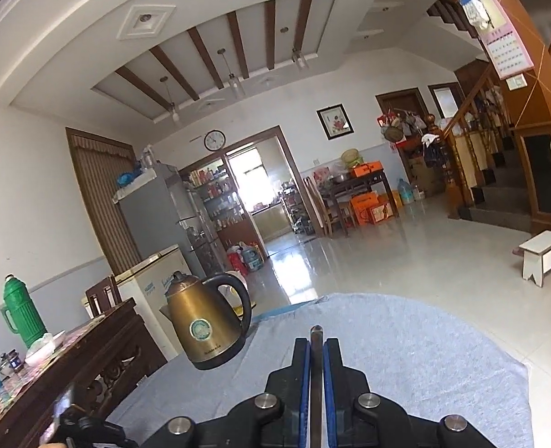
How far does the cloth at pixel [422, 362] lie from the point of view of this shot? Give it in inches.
13.2 in.
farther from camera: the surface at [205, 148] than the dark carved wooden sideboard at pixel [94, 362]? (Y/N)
Y.
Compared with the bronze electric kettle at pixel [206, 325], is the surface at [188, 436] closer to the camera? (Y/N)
Y.
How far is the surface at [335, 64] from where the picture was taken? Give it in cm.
418.9 cm.
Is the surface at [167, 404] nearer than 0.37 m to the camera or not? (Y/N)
N.
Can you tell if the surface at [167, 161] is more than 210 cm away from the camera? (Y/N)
Y.
